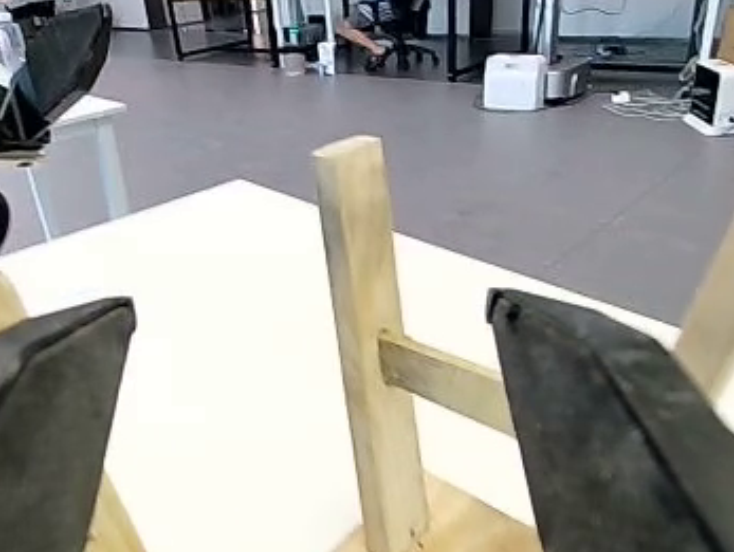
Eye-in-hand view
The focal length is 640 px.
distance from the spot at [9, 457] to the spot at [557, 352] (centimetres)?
~6.3 centimetres
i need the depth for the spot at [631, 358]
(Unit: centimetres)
~7.2 centimetres
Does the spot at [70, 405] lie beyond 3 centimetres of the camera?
yes
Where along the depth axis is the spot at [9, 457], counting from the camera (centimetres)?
~6.5 centimetres
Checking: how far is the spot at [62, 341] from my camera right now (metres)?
~0.077 metres
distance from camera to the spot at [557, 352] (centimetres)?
~8.1 centimetres
